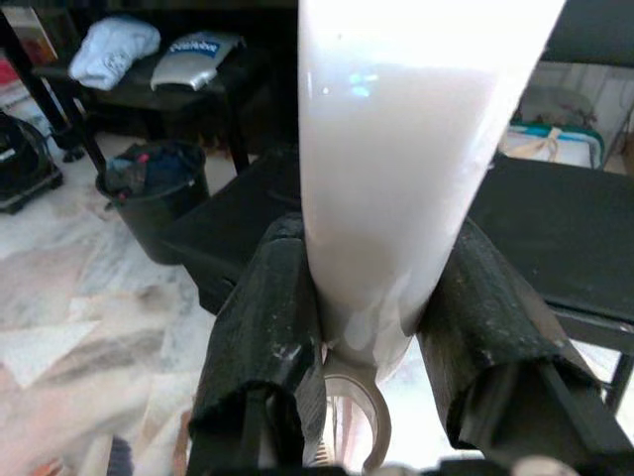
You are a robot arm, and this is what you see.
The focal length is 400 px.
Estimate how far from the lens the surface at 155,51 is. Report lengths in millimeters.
Estimated at 1103 mm.
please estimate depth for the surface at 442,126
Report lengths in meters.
0.065 m, roughly.
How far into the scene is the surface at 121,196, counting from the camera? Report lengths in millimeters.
Looks like 993 mm.
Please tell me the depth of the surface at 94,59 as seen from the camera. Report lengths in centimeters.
101.5 cm, roughly.
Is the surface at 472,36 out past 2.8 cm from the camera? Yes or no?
yes
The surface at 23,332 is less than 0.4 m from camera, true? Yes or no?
no
